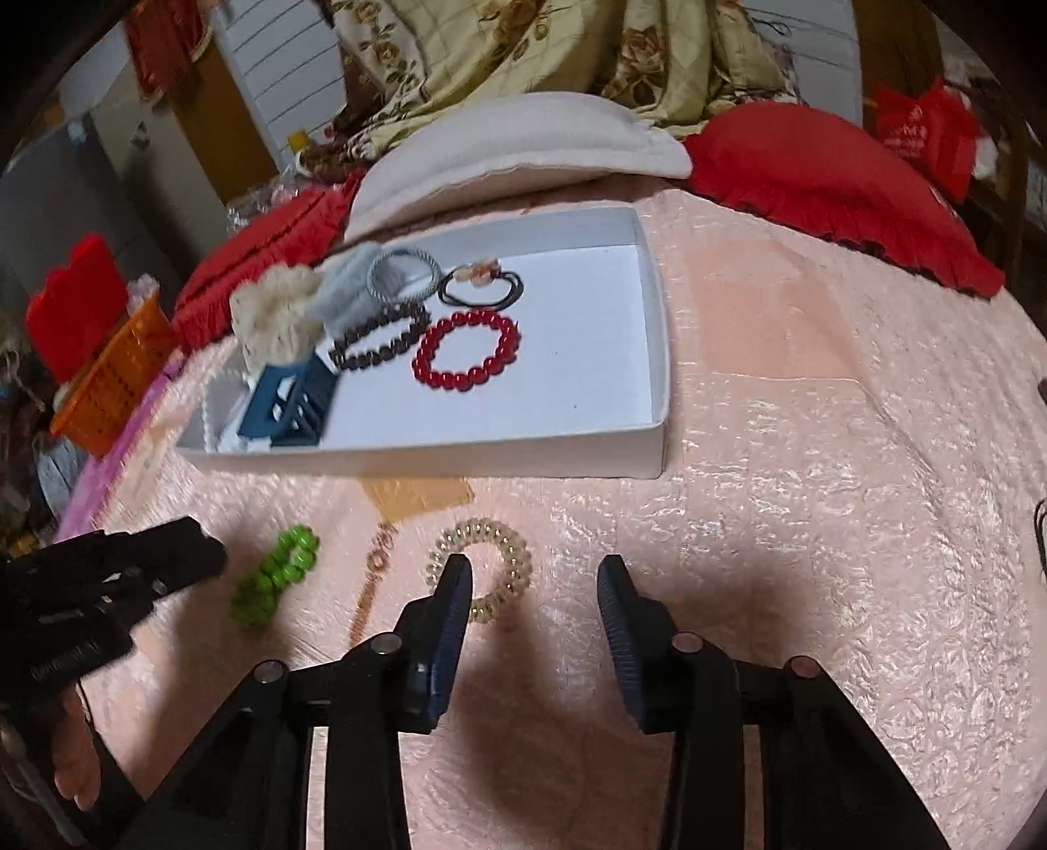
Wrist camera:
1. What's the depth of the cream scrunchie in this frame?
about 0.273 m
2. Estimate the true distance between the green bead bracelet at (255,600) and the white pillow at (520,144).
about 0.423 m
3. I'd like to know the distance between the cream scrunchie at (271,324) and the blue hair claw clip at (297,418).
about 0.141 m
